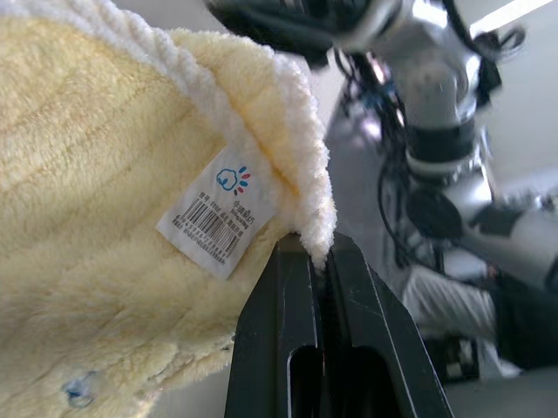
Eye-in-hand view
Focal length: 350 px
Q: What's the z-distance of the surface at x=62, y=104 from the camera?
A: Around 3.6 inches.
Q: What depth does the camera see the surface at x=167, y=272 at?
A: It's roughly 3.9 inches from the lens.
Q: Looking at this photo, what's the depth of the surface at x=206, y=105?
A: I'd say 4.0 inches.
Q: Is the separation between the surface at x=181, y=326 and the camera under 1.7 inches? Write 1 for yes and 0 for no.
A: 0
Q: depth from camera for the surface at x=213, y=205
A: Somewhere near 4.1 inches.
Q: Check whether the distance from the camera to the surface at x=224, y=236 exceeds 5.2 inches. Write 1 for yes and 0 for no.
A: 0
